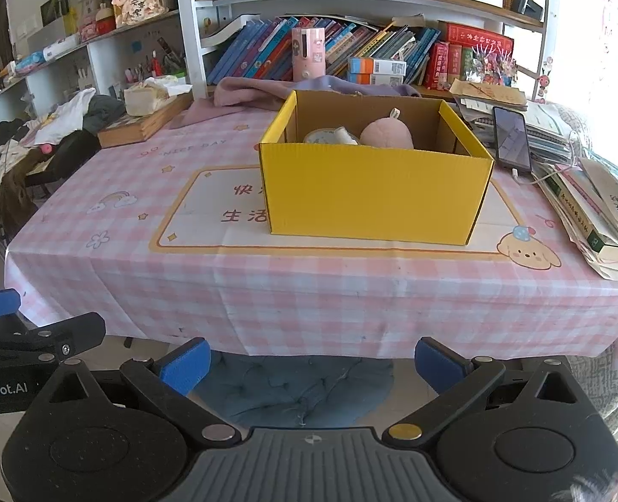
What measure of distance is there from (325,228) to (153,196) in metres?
0.294

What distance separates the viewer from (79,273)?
0.389 metres

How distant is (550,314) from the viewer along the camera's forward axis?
33.5cm

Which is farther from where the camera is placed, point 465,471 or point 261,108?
point 261,108

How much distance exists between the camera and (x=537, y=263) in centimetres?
33.4

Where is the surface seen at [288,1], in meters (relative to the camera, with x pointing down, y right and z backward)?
(-0.781, -0.065, -0.764)

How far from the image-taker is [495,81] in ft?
2.209

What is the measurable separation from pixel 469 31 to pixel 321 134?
66.1cm

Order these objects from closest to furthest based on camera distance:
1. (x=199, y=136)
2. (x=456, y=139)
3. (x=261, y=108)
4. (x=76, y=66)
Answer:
(x=456, y=139), (x=199, y=136), (x=261, y=108), (x=76, y=66)

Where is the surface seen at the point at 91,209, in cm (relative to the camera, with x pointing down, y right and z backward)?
(-7.5, -37.5, -45.3)

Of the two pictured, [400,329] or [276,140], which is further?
[400,329]

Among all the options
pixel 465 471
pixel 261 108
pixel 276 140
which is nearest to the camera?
pixel 465 471

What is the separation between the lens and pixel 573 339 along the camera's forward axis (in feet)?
1.207

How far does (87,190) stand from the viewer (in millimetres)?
507

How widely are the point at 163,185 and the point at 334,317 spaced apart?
0.352m

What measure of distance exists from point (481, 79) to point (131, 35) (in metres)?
1.214

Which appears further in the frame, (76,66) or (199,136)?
(76,66)

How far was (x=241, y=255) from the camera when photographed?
1.169 feet

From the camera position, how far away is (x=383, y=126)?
1.412 feet

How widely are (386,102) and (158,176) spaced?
40.4 centimetres

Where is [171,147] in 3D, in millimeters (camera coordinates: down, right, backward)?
(-219, -288, -600)

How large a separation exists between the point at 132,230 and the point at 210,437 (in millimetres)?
424

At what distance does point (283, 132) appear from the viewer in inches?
15.00
